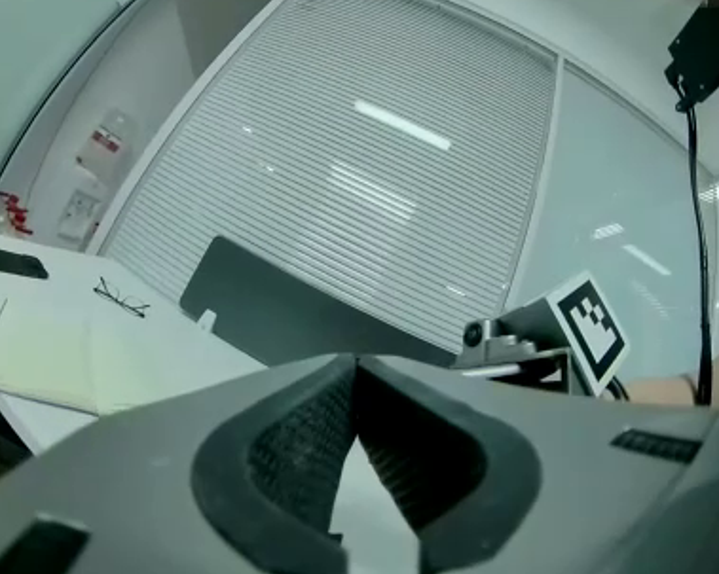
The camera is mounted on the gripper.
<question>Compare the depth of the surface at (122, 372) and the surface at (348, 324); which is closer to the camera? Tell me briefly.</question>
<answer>Should be the surface at (122, 372).</answer>
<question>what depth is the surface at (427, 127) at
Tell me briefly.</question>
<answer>Maybe 82.8 centimetres.</answer>
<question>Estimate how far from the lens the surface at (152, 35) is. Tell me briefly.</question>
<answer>Maybe 117.9 centimetres.</answer>
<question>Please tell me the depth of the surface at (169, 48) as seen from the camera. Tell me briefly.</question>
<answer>Close to 137.4 centimetres.</answer>
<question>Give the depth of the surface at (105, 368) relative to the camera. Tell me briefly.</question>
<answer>I'd say 34.7 centimetres.</answer>
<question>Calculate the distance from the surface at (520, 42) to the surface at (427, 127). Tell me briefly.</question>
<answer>It's about 72.6 centimetres.</answer>
